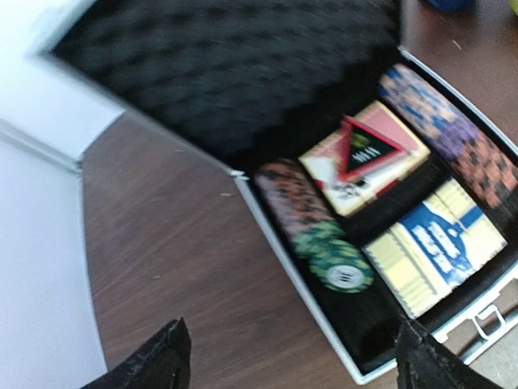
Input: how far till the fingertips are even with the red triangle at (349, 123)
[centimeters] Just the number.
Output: 18.8
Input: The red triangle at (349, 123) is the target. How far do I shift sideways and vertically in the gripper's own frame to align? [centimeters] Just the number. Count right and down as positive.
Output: [4.8, -3.3]
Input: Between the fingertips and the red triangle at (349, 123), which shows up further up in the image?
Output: The red triangle at (349, 123)
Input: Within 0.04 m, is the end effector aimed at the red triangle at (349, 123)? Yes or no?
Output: No
